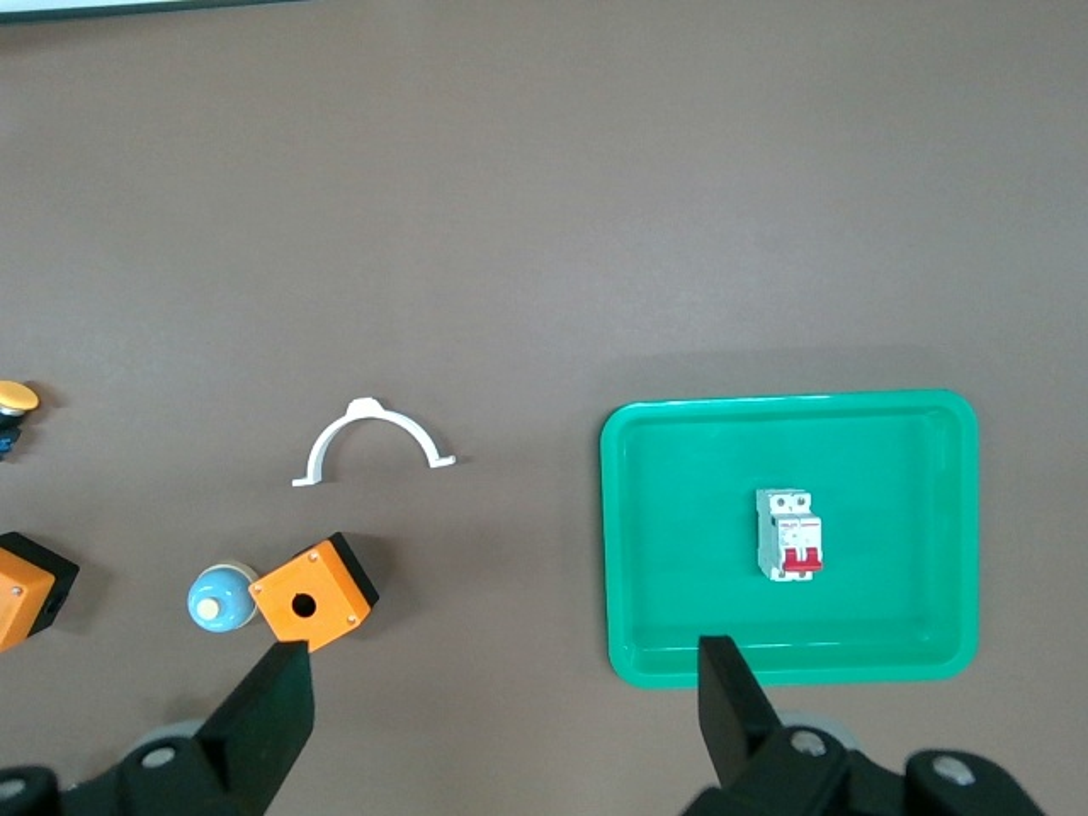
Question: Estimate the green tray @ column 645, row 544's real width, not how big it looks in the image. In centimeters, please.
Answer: 33.3

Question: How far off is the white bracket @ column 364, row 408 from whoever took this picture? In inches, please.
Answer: 23.8

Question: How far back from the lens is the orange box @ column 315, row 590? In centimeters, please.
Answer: 56.4

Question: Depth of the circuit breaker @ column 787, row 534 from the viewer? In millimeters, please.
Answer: 544

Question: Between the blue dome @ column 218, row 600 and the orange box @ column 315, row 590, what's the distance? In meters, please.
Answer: 0.105

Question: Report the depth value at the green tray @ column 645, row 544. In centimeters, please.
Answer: 61.6

